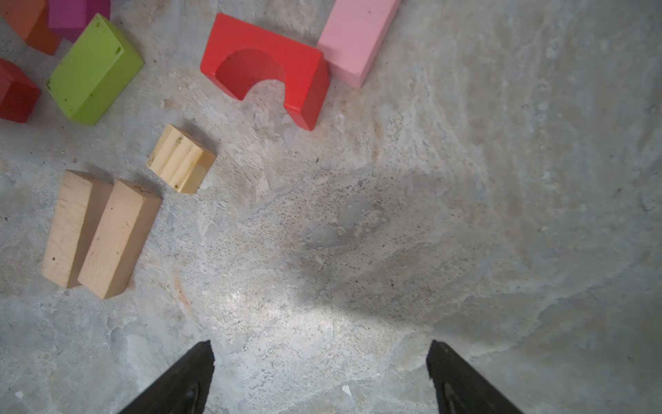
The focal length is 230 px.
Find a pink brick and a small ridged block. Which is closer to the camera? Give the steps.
Pink brick: at (359, 19), depth: about 12.1 cm
Small ridged block: at (180, 161), depth: about 14.4 cm
Depths: 12.1 < 14.4
Closer: pink brick
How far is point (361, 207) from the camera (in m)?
0.142
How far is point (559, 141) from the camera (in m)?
0.123
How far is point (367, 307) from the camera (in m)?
0.145
